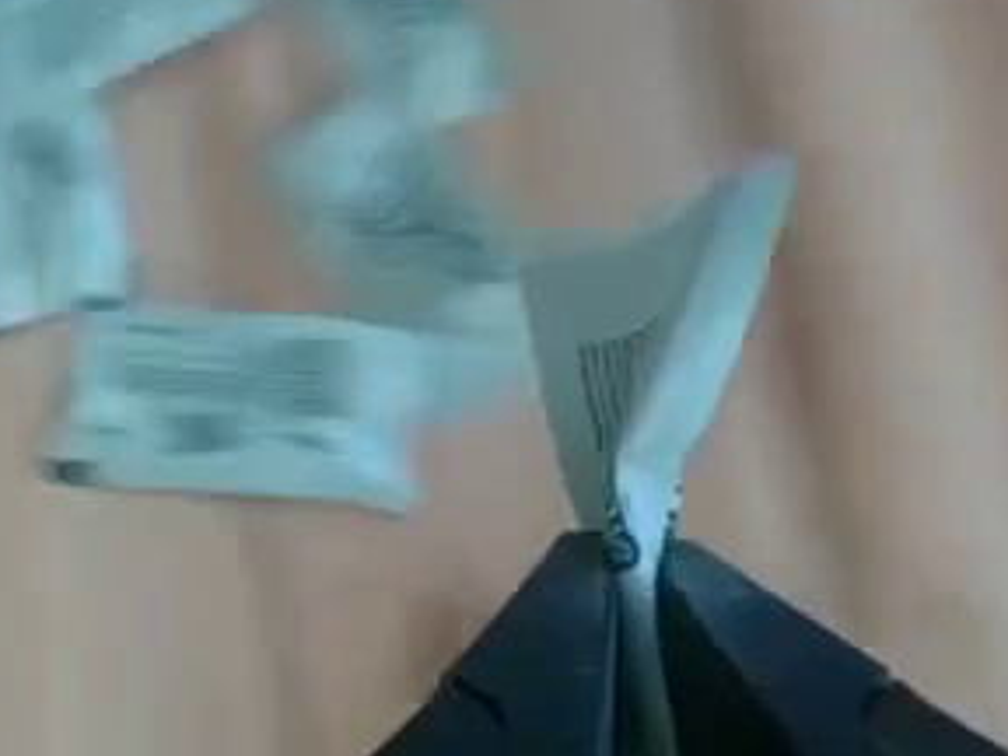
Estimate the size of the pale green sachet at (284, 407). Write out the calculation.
Real span ≈ 5.8 cm
Opposite edges: (73, 390), (415, 419)
Span in pixels = √((415 − 73)² + (419 − 390)²) = 343 px
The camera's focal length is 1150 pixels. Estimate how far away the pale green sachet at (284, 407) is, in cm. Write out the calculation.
Distance = focal length × real span ÷ span in pixels = 1150 × 5.8 ÷ 343 = 19.4 cm
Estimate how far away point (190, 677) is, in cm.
18.5
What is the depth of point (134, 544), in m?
0.189
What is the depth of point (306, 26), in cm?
21.1
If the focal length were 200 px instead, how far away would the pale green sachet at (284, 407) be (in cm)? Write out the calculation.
Distance = focal length × real span ÷ span in pixels = 200 × 5.8 ÷ 343 = 3.4 cm
